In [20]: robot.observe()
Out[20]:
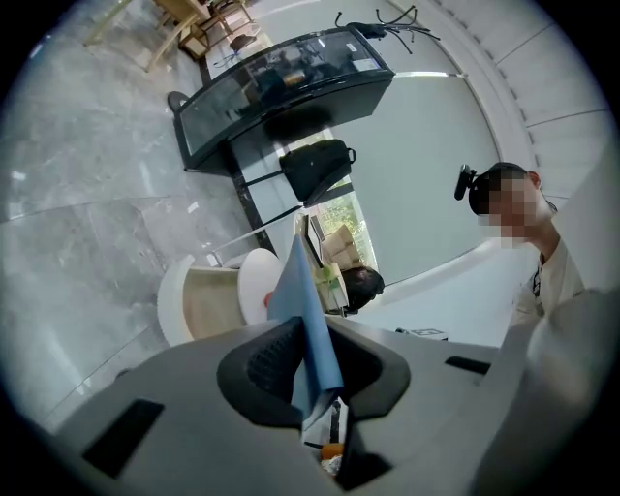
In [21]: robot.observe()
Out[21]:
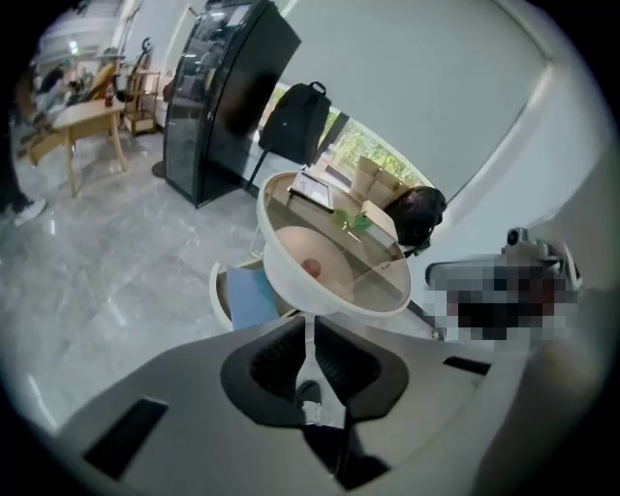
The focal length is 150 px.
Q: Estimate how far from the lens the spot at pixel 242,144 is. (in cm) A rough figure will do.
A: Around 78 centimetres.
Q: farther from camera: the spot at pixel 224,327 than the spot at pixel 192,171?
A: No.
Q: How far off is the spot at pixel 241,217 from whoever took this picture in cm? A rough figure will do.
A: Around 90 centimetres.
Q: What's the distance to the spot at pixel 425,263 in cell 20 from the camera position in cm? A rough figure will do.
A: Around 117 centimetres.
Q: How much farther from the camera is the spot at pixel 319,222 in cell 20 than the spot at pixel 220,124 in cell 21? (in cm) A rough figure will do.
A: 77 centimetres.
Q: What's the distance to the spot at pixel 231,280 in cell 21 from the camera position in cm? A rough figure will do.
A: Around 45 centimetres.
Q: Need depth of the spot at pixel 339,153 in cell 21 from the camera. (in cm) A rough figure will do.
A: Around 104 centimetres.
